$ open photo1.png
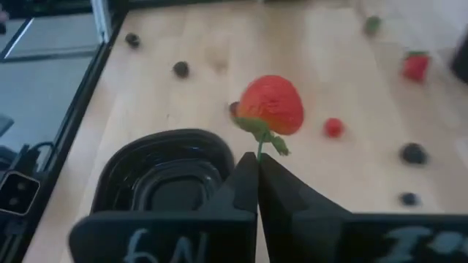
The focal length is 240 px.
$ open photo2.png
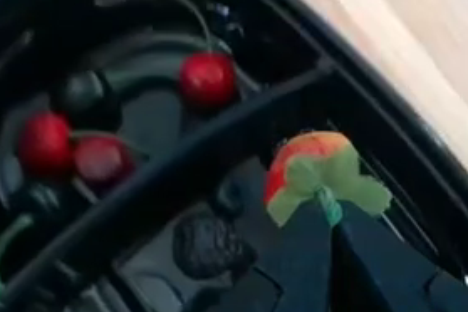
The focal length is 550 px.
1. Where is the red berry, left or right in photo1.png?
Right.
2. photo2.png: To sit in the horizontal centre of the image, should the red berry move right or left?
Right.
